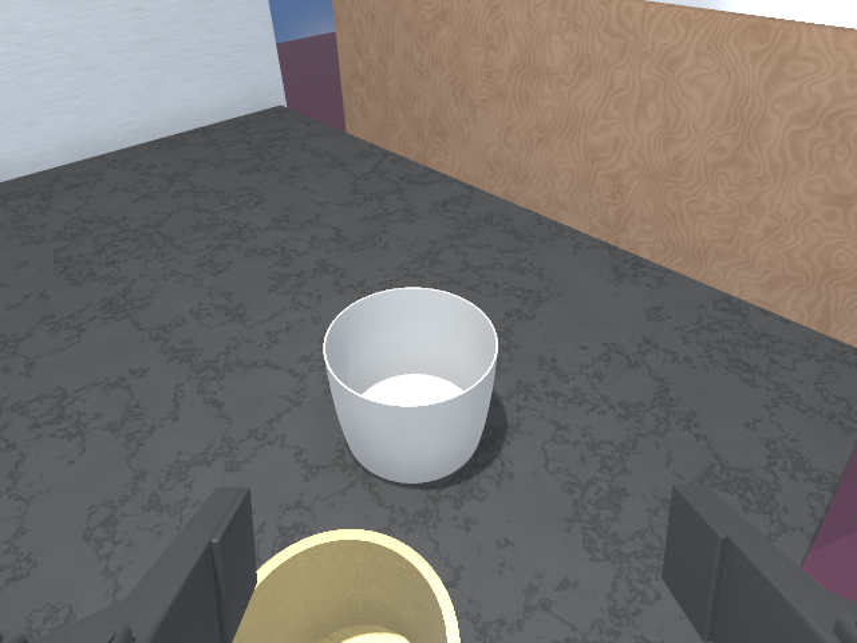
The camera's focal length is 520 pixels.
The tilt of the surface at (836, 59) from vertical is 0°.
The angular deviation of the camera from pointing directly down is 49°.
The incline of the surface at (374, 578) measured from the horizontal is 88°.
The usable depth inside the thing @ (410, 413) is 3.5 inches.
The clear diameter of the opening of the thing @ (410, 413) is 4.6 inches.
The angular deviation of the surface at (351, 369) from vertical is 4°.
